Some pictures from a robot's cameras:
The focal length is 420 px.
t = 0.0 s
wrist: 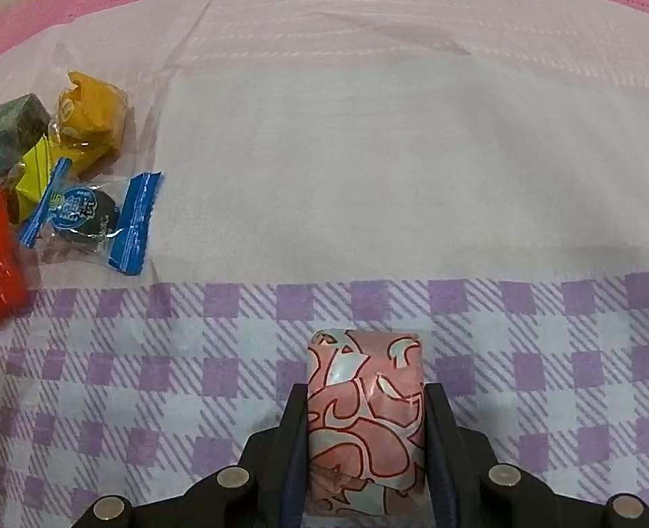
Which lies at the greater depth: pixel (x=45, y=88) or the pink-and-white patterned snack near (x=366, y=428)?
pixel (x=45, y=88)
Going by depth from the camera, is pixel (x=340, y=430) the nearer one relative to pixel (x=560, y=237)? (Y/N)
Y
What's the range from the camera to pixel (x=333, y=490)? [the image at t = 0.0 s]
9.4 centimeters
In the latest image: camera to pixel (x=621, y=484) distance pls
9.4 centimeters
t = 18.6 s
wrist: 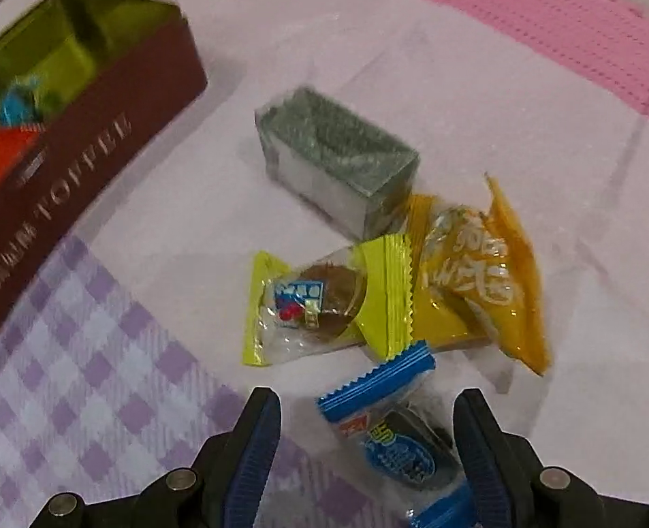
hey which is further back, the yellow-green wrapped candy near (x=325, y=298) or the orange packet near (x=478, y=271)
the yellow-green wrapped candy
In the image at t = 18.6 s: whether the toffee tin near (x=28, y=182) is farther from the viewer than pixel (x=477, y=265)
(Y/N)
Y
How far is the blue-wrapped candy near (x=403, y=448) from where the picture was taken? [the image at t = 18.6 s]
11.7 centimeters
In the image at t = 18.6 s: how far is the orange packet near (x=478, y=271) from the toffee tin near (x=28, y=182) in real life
18.6 centimeters
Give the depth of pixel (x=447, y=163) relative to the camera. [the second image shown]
17.3 centimeters
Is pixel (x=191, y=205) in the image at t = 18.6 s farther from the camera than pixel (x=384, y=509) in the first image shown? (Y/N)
Y
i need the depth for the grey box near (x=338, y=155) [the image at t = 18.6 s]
14.0 centimeters
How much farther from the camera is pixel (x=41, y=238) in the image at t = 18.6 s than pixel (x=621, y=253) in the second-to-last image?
3.9 centimeters
